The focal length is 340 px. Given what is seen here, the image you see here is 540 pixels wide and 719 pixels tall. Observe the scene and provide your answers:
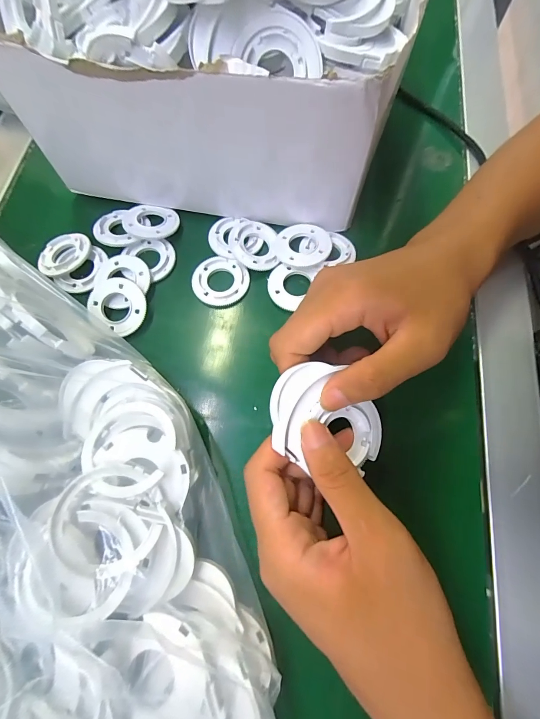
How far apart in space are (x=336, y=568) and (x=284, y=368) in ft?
0.292

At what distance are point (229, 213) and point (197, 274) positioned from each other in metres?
0.064

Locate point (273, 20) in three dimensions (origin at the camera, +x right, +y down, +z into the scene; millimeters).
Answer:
(2, -178, 179)

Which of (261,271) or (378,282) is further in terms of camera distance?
(261,271)

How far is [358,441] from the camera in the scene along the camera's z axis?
0.624ft

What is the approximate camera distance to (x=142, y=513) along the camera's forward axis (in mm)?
171

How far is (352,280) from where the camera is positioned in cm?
16.2

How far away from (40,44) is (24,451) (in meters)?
0.225

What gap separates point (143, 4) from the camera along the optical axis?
19.1 centimetres

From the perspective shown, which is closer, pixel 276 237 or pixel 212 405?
pixel 212 405

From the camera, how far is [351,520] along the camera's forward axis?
0.141 m

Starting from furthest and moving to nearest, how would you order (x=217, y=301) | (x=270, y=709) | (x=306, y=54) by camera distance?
(x=217, y=301), (x=306, y=54), (x=270, y=709)

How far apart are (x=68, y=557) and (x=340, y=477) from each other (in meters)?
0.126

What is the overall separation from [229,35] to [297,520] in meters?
0.248

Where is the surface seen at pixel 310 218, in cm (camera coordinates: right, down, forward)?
(3.3, -11.3, 27.5)

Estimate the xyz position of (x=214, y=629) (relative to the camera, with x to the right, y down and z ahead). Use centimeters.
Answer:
(-2.8, 13.7, 17.3)

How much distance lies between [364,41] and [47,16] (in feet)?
0.579

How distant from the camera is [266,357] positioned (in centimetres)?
24.5

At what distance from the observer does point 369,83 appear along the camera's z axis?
0.571 feet

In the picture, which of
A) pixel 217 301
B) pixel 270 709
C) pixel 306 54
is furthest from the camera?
pixel 217 301

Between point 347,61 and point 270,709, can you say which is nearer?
point 270,709

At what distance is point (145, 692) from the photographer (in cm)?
16.1

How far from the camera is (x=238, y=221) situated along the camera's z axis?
0.926 ft
